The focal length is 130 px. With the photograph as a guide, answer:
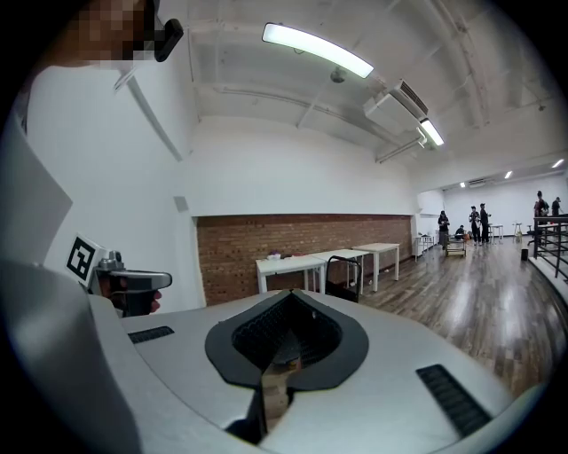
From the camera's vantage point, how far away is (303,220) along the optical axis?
86.88 inches

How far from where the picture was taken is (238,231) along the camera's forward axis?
186.4cm

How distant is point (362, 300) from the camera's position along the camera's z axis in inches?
70.57

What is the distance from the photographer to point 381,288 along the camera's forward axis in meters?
2.024

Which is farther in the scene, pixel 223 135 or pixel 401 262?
pixel 401 262

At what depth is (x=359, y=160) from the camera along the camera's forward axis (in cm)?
261.2

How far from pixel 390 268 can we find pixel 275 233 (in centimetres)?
311.2

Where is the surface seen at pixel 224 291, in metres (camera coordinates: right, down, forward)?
(-0.976, 0.952, 1.738)

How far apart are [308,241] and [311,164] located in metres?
1.325

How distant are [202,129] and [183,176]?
2.674ft

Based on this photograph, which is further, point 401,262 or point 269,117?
point 401,262

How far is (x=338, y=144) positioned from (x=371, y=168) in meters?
1.003

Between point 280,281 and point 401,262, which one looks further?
point 401,262

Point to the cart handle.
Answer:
(330, 270)

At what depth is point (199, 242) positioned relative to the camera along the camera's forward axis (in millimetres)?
1674

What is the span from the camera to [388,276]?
248.4 centimetres

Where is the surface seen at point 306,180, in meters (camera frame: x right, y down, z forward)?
(0.263, -0.757, 2.124)

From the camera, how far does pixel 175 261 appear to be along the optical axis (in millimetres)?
1274
